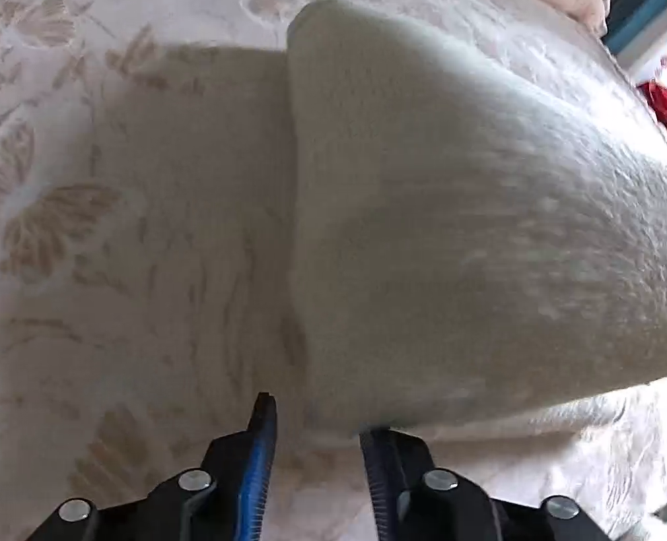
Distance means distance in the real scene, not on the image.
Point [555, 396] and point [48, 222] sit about 23cm from each other.
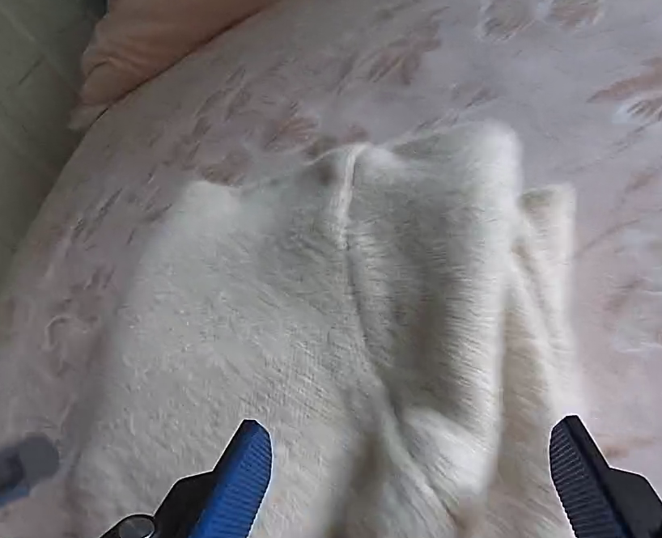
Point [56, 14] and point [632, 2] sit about 205cm from each other.
